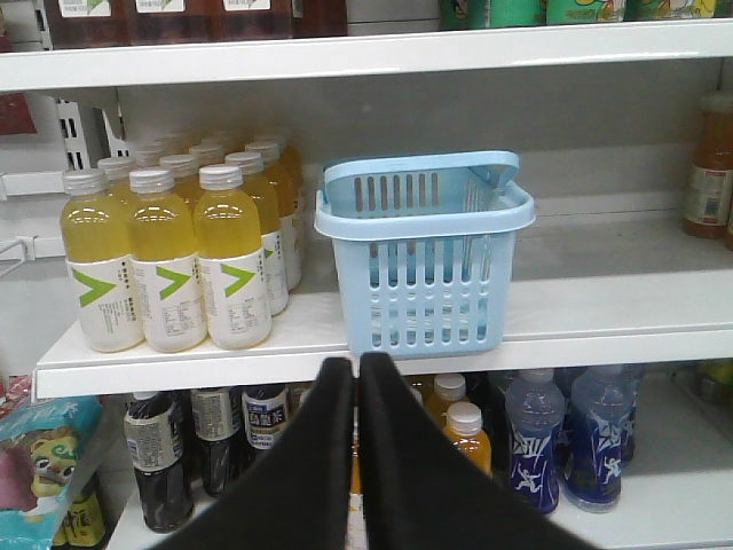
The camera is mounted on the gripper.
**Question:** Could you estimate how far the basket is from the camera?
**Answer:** 47.2 centimeters.

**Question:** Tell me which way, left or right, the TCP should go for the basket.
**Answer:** Right.

